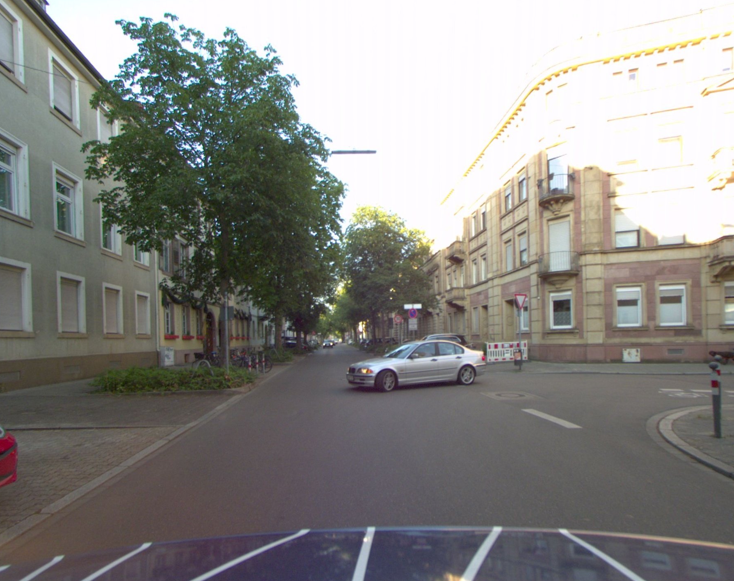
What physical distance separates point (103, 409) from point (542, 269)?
60.8 ft

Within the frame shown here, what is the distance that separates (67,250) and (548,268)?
2013 centimetres

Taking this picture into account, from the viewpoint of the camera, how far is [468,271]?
95.4ft

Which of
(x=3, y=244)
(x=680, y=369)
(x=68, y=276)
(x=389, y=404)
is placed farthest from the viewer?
(x=680, y=369)

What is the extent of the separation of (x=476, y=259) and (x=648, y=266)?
1208 cm

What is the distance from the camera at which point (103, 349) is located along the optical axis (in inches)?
595

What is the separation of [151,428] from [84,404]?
155 inches

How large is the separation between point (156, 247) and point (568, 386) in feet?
43.5

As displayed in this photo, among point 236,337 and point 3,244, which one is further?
point 236,337

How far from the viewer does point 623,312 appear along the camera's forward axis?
55.8ft

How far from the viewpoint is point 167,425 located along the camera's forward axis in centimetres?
744

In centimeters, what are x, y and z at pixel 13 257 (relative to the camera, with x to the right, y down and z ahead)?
(-1037, -88, 1135)

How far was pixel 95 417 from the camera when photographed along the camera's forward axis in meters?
8.04

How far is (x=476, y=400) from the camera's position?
9.04 meters

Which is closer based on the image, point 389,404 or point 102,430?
point 102,430

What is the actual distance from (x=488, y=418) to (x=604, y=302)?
13.2 m

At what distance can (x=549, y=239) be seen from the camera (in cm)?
1869

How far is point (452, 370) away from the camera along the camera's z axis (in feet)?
35.4

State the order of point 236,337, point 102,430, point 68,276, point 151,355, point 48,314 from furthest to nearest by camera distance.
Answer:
point 236,337
point 151,355
point 68,276
point 48,314
point 102,430

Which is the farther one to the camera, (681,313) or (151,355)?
(151,355)

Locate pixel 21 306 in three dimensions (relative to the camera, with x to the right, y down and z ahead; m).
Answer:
(-10.48, 0.55, 11.53)

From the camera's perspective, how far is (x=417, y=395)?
10016mm

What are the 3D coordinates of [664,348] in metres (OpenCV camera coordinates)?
(13.11, 2.57, 16.05)
